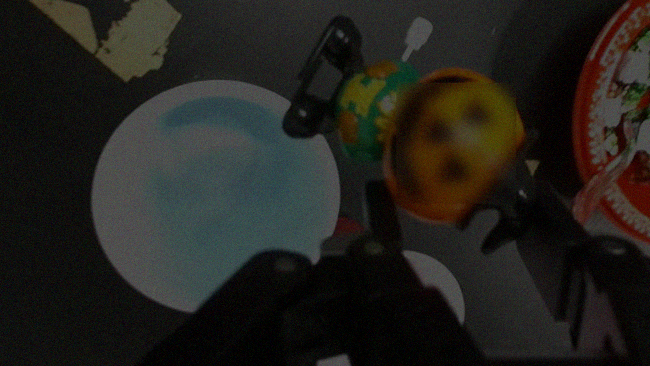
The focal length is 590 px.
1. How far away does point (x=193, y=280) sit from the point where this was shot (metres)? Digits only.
0.25
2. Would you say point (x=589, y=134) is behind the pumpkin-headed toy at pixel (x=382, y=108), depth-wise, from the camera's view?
Yes
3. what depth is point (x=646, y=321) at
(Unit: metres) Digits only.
0.09
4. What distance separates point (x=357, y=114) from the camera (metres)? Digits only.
0.17
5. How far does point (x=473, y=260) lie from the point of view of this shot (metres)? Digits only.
0.40
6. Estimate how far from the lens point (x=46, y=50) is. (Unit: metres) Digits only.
0.32
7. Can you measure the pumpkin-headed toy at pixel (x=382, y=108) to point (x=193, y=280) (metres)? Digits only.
0.13
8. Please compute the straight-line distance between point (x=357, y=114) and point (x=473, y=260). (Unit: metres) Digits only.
0.26
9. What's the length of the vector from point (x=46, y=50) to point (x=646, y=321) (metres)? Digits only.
0.32
